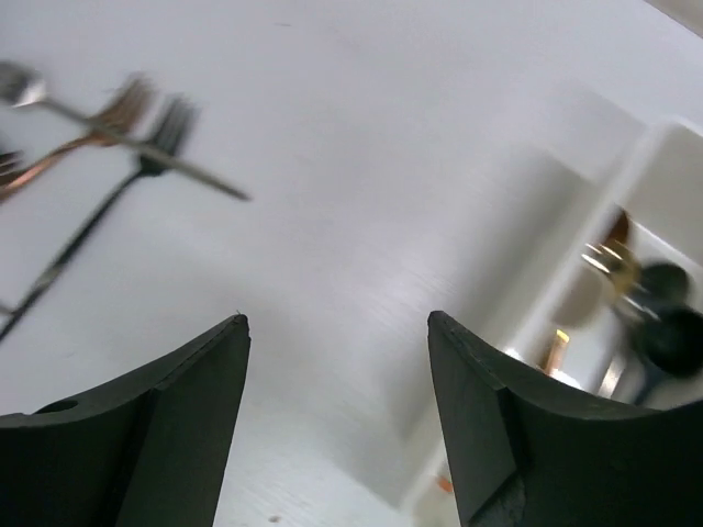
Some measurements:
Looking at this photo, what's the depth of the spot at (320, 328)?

Approximately 30.7 cm.

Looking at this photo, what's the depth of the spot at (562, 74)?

Close to 33.8 cm.

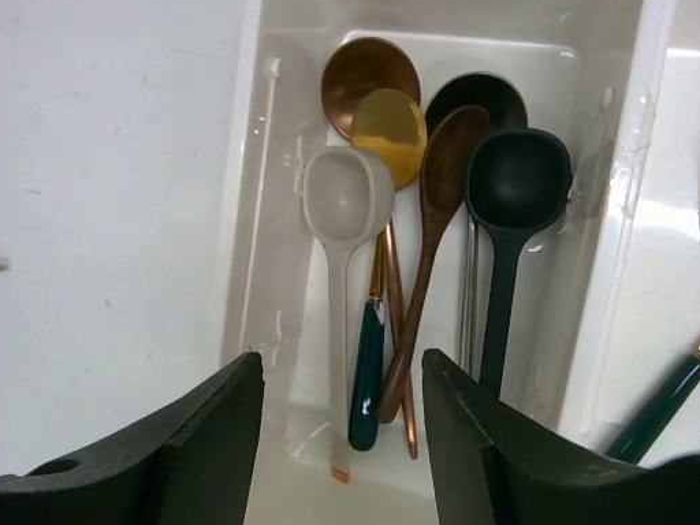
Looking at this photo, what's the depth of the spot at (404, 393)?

Approximately 27.8 cm.

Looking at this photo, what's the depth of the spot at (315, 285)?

Close to 29.4 cm.

